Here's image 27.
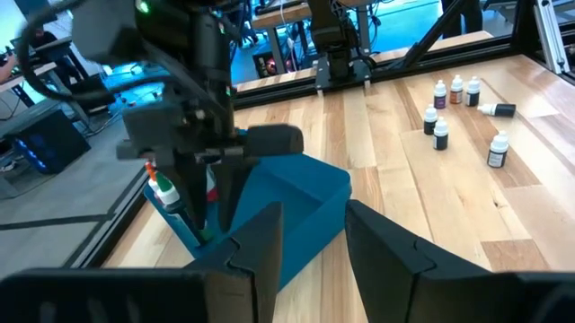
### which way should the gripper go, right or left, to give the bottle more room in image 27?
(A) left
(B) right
(A) left

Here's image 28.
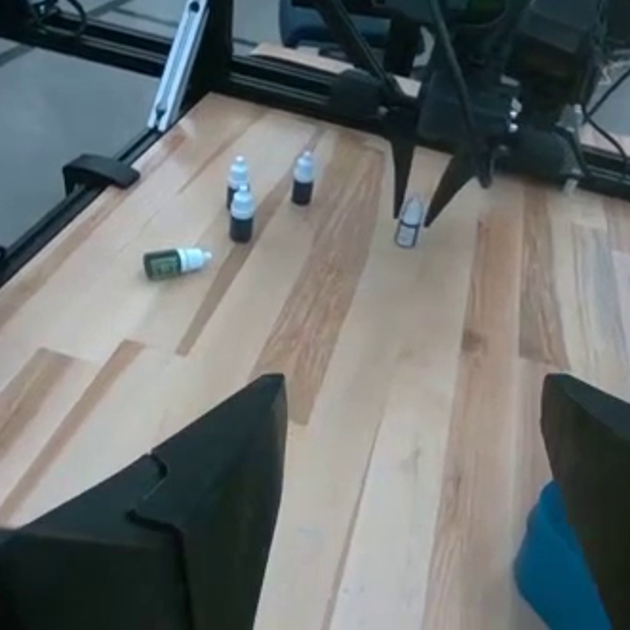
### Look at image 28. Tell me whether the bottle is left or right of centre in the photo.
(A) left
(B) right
(A) left

